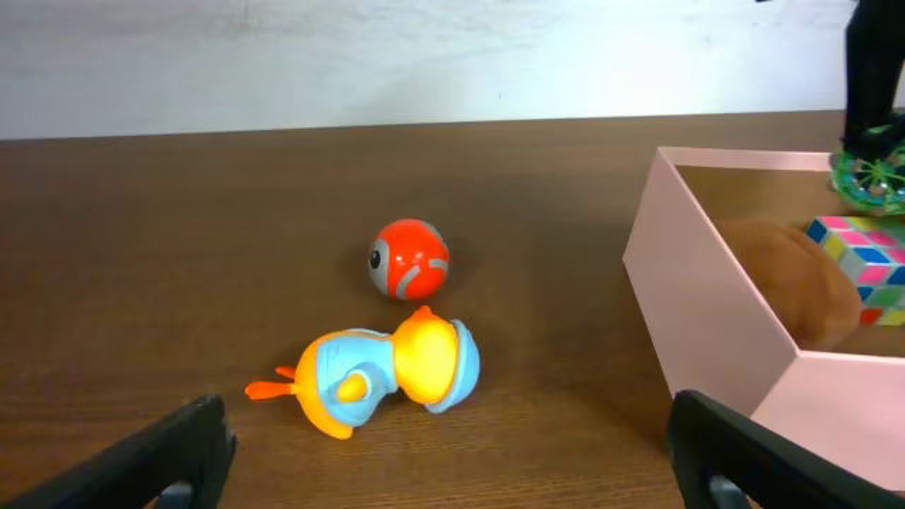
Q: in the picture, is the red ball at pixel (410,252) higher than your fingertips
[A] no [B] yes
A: [B] yes
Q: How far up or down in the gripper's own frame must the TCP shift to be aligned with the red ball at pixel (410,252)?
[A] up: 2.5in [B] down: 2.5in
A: [B] down: 2.5in
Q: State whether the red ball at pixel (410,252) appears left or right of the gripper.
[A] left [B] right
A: [A] left
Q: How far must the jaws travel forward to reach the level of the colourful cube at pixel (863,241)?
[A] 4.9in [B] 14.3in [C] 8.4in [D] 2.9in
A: [C] 8.4in
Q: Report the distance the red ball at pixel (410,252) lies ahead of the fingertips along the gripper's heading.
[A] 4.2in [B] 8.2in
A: [B] 8.2in
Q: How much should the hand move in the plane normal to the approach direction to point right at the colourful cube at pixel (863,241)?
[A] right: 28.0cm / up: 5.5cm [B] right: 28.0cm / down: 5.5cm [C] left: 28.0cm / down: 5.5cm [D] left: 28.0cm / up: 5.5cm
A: [B] right: 28.0cm / down: 5.5cm
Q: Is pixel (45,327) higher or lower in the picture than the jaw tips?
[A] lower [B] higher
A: [B] higher
